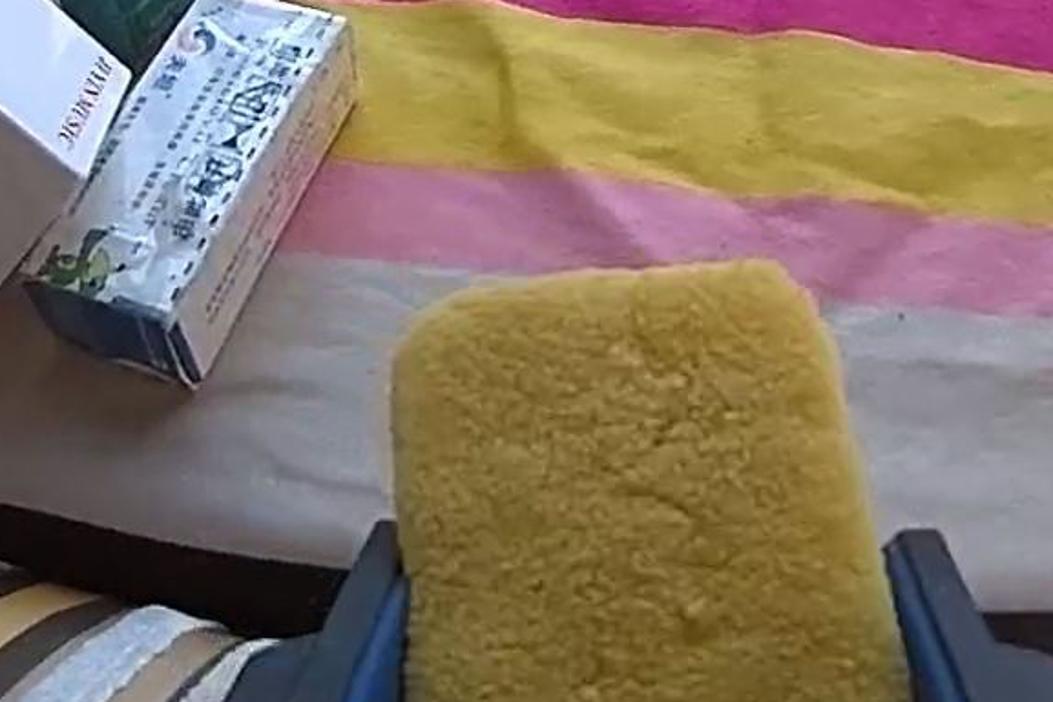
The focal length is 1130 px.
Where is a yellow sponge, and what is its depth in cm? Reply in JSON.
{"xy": [656, 600], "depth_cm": 10.3}
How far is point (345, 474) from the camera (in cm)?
18.0
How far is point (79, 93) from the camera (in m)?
0.17
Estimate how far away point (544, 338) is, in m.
0.12
